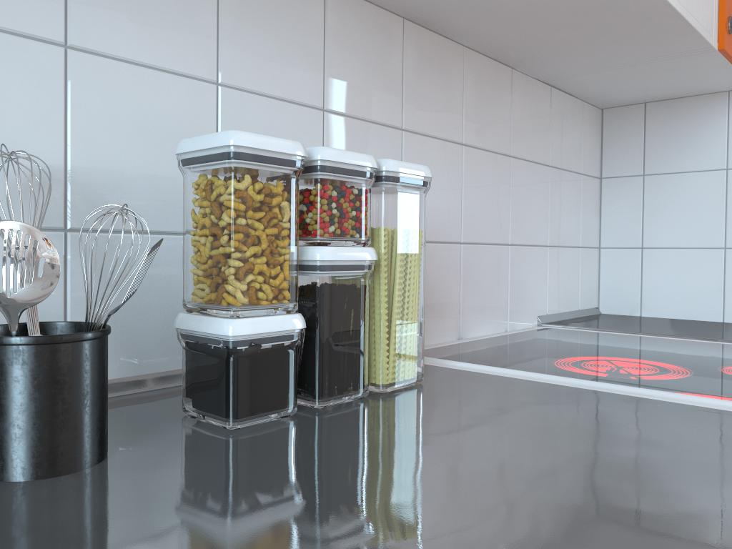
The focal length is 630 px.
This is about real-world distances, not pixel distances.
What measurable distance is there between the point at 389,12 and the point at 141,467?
32.4 inches

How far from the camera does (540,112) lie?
4.70 feet

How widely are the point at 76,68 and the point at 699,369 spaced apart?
0.88 meters

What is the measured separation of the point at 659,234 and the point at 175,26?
133 cm

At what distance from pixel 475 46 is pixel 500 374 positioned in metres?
0.66

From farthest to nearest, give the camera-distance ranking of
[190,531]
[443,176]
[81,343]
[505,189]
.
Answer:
[505,189] → [443,176] → [81,343] → [190,531]

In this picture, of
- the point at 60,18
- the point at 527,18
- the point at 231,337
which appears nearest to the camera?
the point at 231,337

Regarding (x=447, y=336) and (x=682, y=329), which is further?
(x=682, y=329)

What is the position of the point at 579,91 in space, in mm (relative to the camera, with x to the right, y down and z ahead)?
(559, -422, 1524)

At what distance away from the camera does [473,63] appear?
3.99 feet

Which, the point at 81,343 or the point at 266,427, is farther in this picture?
the point at 266,427

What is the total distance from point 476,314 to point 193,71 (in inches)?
28.9

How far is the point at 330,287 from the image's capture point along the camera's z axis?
63cm

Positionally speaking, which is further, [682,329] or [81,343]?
[682,329]

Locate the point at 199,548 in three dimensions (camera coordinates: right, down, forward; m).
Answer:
(-0.08, 0.15, 0.33)

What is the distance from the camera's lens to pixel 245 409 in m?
0.56

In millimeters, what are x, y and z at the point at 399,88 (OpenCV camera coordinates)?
(86, -296, 1048)

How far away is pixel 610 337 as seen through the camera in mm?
1212

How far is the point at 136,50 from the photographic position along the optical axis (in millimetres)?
699

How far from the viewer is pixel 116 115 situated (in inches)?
27.0

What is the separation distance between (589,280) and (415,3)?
96 centimetres

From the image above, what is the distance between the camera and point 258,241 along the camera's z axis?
0.57m

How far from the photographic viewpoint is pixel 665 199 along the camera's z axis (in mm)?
1591
